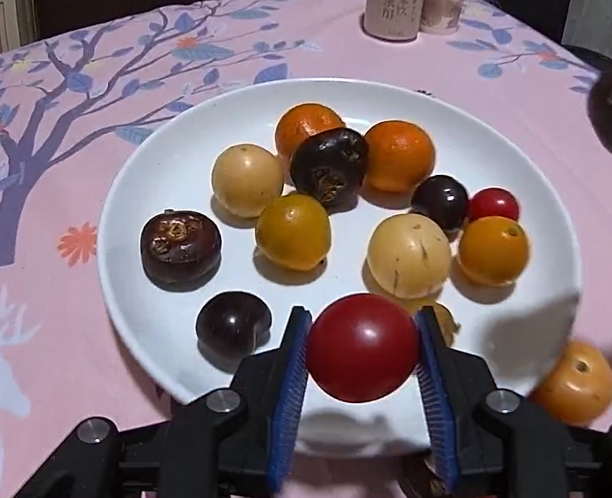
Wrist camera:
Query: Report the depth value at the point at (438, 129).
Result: About 11.3 inches
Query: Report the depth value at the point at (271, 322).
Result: About 7.3 inches
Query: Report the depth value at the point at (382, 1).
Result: About 16.1 inches
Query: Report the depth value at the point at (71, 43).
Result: About 17.0 inches
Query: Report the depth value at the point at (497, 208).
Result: About 8.6 inches
